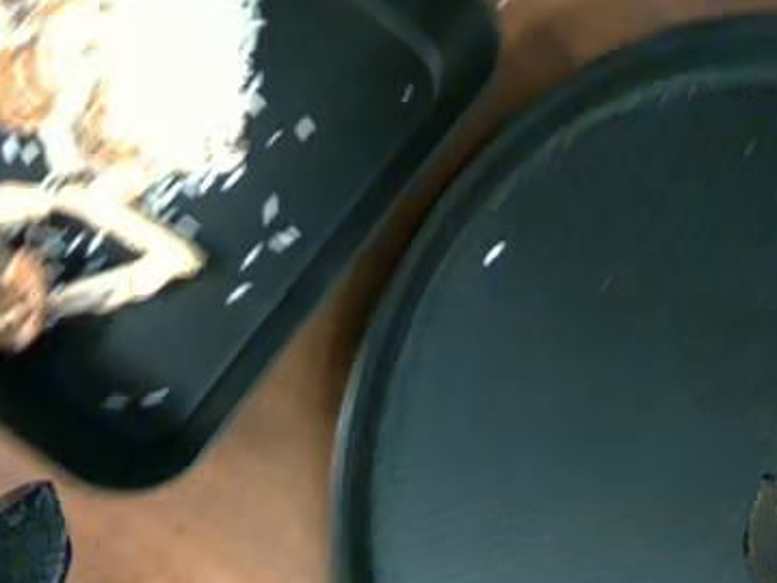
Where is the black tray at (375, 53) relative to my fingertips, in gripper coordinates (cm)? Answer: Go 1.3 cm to the left, 3.1 cm up and 18.8 cm forward.
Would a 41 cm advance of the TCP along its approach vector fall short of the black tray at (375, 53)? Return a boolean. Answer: False
